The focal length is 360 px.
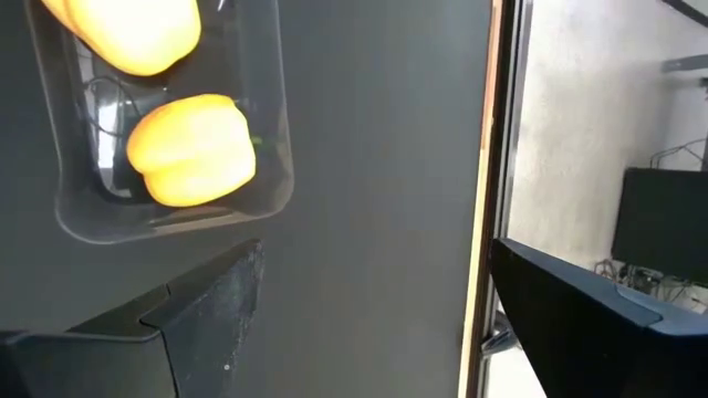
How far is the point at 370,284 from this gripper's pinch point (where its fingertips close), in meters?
0.306

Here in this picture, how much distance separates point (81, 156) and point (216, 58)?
0.127 metres

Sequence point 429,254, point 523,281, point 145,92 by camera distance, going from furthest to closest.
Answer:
point 429,254, point 145,92, point 523,281

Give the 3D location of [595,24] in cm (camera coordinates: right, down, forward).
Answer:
(134.9, -96.9, 197.4)

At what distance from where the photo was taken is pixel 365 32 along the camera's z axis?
36.6 cm

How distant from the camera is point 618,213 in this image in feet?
7.692

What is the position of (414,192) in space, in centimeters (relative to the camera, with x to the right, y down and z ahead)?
(7.1, -0.8, 41.8)

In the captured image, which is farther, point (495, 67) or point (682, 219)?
point (682, 219)

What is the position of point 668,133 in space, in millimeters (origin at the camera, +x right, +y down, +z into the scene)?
(2233, -469, 2514)

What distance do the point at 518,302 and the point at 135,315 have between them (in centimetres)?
8.6

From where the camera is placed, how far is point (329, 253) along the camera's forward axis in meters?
0.375

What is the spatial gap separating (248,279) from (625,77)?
278.9 cm

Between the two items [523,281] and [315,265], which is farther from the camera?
[315,265]

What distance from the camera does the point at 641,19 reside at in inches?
85.35

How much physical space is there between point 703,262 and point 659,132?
97.0cm

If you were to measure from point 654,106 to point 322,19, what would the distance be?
292.0 centimetres

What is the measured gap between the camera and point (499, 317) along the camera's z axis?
1.680 feet

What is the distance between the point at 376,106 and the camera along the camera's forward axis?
381 millimetres

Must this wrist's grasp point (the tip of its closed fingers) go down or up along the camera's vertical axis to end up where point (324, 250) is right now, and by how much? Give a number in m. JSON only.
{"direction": "down", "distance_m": 0.034}

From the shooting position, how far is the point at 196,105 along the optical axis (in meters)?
0.237

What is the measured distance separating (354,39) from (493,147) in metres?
0.227

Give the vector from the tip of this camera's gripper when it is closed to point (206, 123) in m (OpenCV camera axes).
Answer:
(-0.106, -0.068, 0.126)

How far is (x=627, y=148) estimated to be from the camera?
2.285 m

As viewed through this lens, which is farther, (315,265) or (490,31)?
(490,31)

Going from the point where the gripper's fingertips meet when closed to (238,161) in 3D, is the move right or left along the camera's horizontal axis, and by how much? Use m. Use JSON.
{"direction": "left", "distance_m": 0.088}

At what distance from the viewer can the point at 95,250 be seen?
0.899 ft

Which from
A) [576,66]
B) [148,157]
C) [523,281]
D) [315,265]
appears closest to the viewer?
[523,281]
